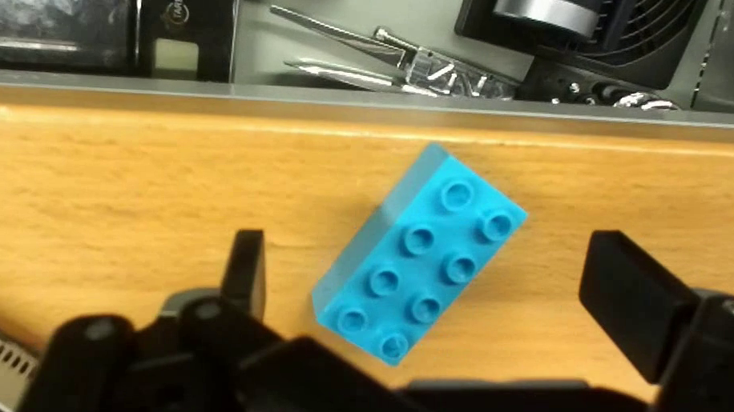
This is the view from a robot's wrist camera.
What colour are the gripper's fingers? Black
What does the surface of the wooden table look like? It is a light, yellowish-brown wood with fine streaks of grain.
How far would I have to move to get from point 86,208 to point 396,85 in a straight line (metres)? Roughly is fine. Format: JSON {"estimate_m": 0.19}
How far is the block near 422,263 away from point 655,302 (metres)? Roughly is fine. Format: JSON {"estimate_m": 0.07}
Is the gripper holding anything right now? No, its fingers are open and not gripping anything; a toy brick lies on the wood between them.
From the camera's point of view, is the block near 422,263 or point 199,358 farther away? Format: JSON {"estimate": "block near 422,263"}
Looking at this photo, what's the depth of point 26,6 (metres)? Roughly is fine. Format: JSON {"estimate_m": 0.28}
